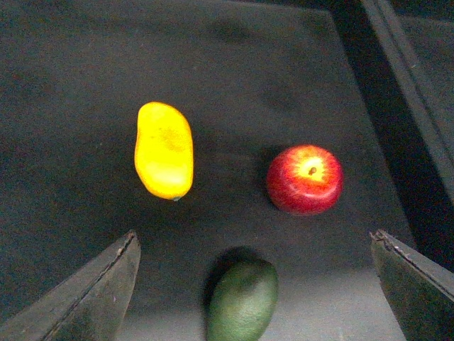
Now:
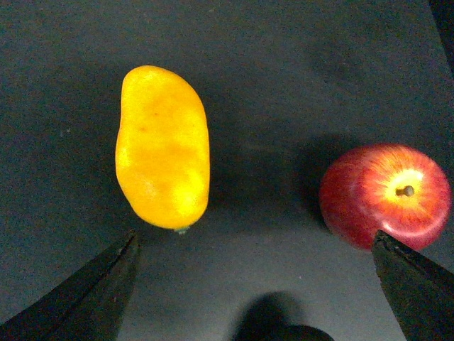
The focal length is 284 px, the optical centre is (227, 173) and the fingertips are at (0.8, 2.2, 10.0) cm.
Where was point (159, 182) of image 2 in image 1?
[161, 167]
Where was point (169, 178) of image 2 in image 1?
[167, 164]
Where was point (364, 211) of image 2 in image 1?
[286, 183]
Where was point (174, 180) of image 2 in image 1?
[170, 166]
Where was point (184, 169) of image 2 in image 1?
[176, 159]
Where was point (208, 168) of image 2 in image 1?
[192, 159]
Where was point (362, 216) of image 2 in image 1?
[285, 186]
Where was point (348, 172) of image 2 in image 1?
[278, 161]
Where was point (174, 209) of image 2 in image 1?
[171, 182]
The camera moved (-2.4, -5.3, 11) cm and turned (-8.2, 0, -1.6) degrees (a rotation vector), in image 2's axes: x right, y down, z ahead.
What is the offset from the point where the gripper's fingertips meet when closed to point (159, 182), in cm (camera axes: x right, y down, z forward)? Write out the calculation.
In image 1: (161, 167)
Lens distortion: small
With the camera's turn undone = (161, 167) rotated by (8.2, 0, 1.6) degrees = (161, 124)
Disparity in y = 124 - 182 = -58 px
Pixels from centre = 124 - 173 = -49 px
Depth = (focal length × move down - pixels from centre × move ahead) / disparity = (284 × (-5.3) - (-49) × 11) / (-58) = (-1505.2 - (-539)) / (-58) = -966.2 / (-58) = 16.7 cm
Right of the camera = (x - centre x) × depth / focal length = (159 - 227) × 16.7 / 284 = -4.0 cm
Down from the camera = (y - centre y) × depth / focal length = (182 - 173) × 16.7 / 284 = 0.5 cm
Offset = (right, down, depth) - fingertips = (-4.0, 0.5, 16.7) - (0.8, 2.2, 10.0) = (-4.8, -1.7, 6.7) cm
Between the fingers? no
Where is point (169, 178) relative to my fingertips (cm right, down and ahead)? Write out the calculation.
In image 1: (167, 164)
Lens distortion: small
With the camera's turn undone = (167, 164) rotated by (8.2, 0, 1.6) degrees = (167, 121)
Disparity in y = 121 - 178 = -57 px
Pixels from centre = 121 - 173 = -52 px
Depth = (focal length × move down - pixels from centre × move ahead) / disparity = (284 × (-5.3) - (-52) × 11) / (-57) = (-1505.2 - (-572)) / (-57) = -933.2 / (-57) = 16.4 cm
Right of the camera = (x - centre x) × depth / focal length = (169 - 227) × 16.4 / 284 = -3.3 cm
Down from the camera = (y - centre y) × depth / focal length = (178 - 173) × 16.4 / 284 = 0.3 cm
Offset = (right, down, depth) - fingertips = (-3.3, 0.3, 16.4) - (0.8, 2.2, 10.0) = (-4.1, -1.9, 6.4) cm
Between the fingers? no
